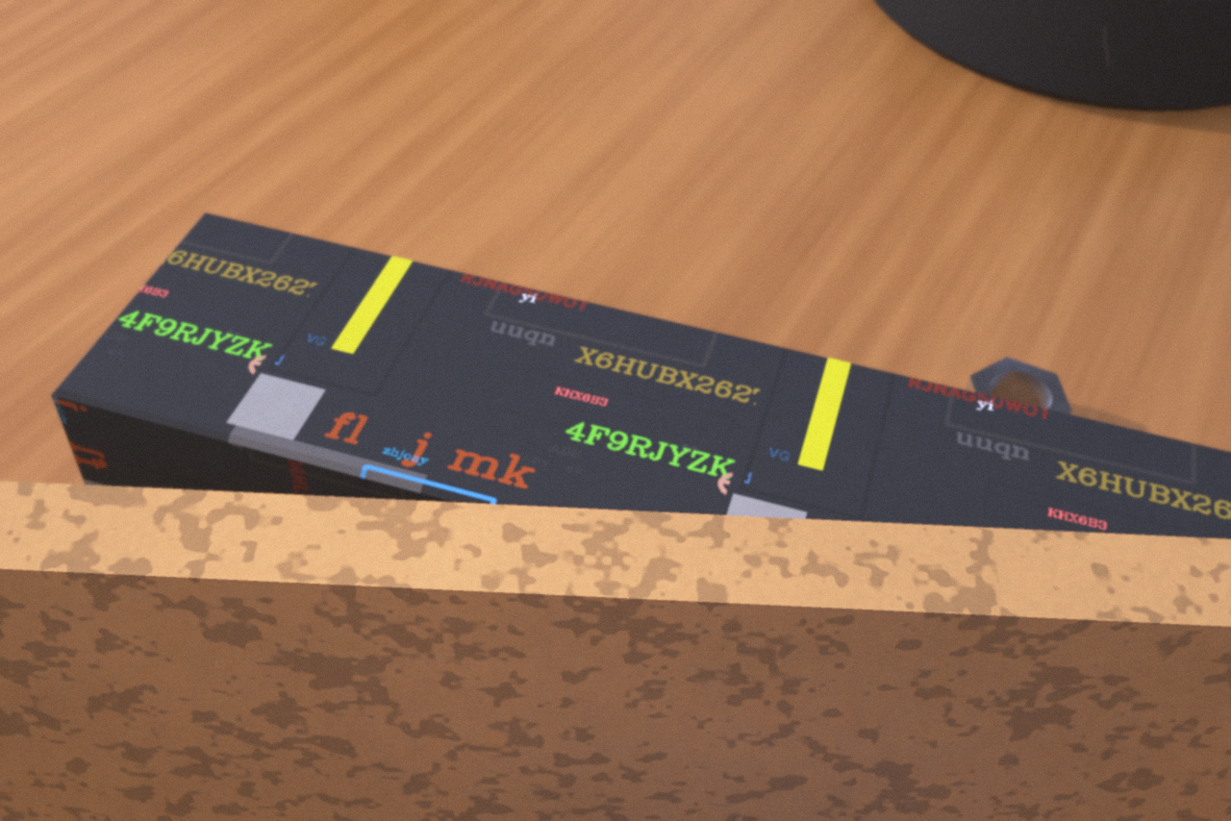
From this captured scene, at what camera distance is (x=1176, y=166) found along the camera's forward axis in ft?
0.993

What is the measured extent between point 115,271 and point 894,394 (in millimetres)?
156

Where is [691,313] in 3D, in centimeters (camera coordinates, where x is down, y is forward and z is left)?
(-1.9, 26.3, -1.5)

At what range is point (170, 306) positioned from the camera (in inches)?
7.99

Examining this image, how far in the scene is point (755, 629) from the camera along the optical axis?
126 millimetres

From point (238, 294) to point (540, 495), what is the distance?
6.1 centimetres

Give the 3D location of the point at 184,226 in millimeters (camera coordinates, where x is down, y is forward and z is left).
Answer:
(-37, 275, 88)

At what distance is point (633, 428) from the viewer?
189 mm

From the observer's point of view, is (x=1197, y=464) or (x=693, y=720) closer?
(x=693, y=720)

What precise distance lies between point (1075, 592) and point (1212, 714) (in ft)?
0.076

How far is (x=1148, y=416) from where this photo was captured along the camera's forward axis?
0.814 ft

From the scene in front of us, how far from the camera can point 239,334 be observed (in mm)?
199

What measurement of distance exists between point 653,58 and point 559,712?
221mm

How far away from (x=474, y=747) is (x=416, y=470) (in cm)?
4.9

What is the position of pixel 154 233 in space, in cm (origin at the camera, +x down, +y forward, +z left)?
(-3.6, 27.3, 9.3)

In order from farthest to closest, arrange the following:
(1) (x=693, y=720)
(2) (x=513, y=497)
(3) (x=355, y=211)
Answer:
(3) (x=355, y=211) → (2) (x=513, y=497) → (1) (x=693, y=720)

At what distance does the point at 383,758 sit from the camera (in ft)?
0.478

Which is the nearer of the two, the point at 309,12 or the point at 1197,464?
the point at 1197,464

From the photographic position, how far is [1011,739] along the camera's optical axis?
0.457ft

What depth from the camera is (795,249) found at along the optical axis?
277 mm

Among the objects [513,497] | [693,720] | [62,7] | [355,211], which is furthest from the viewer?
[62,7]

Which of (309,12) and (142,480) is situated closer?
(142,480)

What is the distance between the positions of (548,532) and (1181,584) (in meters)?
0.060
